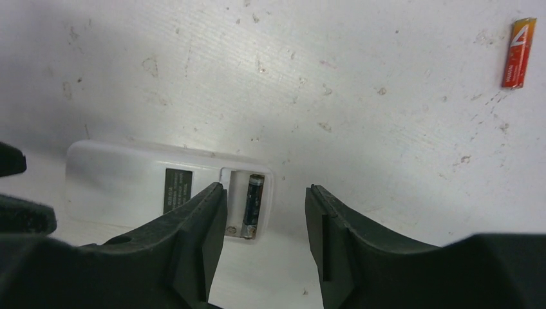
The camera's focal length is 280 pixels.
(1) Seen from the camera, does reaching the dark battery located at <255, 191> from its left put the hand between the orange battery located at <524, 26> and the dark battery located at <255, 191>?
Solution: no
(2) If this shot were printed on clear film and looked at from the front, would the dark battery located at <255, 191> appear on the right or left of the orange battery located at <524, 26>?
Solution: left
